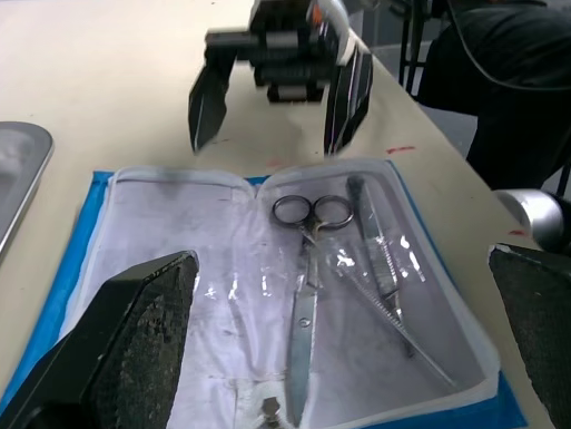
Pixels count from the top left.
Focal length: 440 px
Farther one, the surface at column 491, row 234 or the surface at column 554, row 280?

When the surface at column 491, row 234 and the surface at column 554, row 280 are compared by camera distance, the farther is the surface at column 491, row 234.

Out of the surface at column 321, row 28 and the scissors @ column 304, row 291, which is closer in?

Looking at the surface at column 321, row 28 and the scissors @ column 304, row 291, the camera sits closer to the scissors @ column 304, row 291.

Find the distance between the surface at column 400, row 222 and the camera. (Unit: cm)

The camera sees the surface at column 400, row 222 at a depth of 22.3 cm.

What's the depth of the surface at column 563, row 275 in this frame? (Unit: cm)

The distance from the camera to the surface at column 563, row 275 is 7.1 cm.

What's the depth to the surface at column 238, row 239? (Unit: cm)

The camera is separated from the surface at column 238, row 239 by 22.2 cm.

